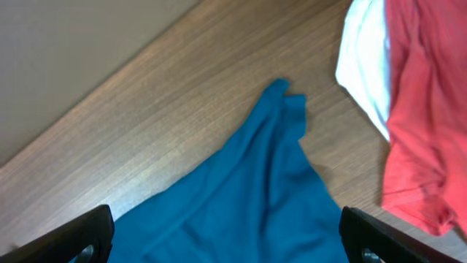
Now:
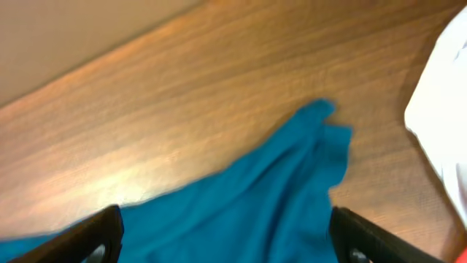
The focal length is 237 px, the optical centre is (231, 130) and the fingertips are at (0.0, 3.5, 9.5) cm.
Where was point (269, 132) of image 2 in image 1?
[247, 111]
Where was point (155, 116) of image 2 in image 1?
[158, 122]
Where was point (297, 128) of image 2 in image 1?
[266, 104]
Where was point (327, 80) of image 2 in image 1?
[279, 64]
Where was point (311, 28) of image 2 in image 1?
[259, 29]
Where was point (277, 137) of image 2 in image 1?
[254, 113]
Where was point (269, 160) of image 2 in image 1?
[252, 131]
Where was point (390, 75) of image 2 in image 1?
[321, 50]
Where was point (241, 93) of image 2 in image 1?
[220, 89]
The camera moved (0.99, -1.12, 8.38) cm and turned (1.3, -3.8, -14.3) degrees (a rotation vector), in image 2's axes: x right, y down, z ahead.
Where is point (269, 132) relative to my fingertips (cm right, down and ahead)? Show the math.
Match in image 1: (247, 111)
Lens distortion: small
With the camera's turn undone = (247, 111) rotated by (-1.3, 3.8, 14.3) degrees = (266, 123)
Disparity in y = 123 - 132 = -9 px, too small to triangulate
Estimated depth ≈ 24.9 cm
Right of the camera = (x - centre x) × depth / focal length = (269 - 231) × 24.9 / 237 = 4.0 cm
Down from the camera = (y - centre y) × depth / focal length = (132 - 130) × 24.9 / 237 = 0.2 cm
Offset = (right, down, depth) - fingertips = (4.0, 0.2, 24.9) - (0.0, 3.5, 9.5) = (4.0, -3.3, 15.4) cm
Between the fingers? no
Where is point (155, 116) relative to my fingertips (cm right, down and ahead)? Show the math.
Match in image 1: (158, 122)
Lens distortion: small
With the camera's turn undone = (158, 122) rotated by (-1.3, 3.8, 14.3) degrees = (178, 112)
Disparity in x = 178 - 155 = 23 px
Pixels from centre = 178 - 231 = -53 px
Depth = (focal length × move right - pixels from centre × move ahead) / disparity = (237 × 0.99 - (-53) × 8.38) / 23 = (234.63 - (-444.14)) / 23 = 678.77 / 23 = 29.5 cm
Right of the camera = (x - centre x) × depth / focal length = (155 - 231) × 29.5 / 237 = -9.5 cm
Down from the camera = (y - centre y) × depth / focal length = (116 - 130) × 29.5 / 237 = -1.7 cm
Offset = (right, down, depth) - fingertips = (-9.5, -1.7, 29.5) - (0.0, 3.5, 9.5) = (-9.5, -5.2, 20.0) cm
Between the fingers? no
